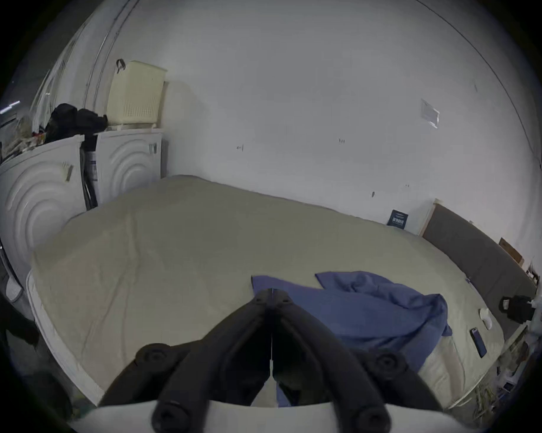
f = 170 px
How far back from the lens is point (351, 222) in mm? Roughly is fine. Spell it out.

nine hundred thirty-seven millimetres

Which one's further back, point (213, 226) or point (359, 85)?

point (359, 85)

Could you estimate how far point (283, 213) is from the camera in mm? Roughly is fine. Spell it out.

eight hundred forty-five millimetres

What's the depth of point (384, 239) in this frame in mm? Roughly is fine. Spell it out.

eight hundred six millimetres

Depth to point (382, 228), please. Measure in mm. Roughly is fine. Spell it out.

nine hundred fifty-nine millimetres

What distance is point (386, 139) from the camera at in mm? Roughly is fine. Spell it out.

eight hundred ninety-five millimetres

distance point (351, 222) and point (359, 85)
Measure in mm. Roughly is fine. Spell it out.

nine hundred twenty-four millimetres

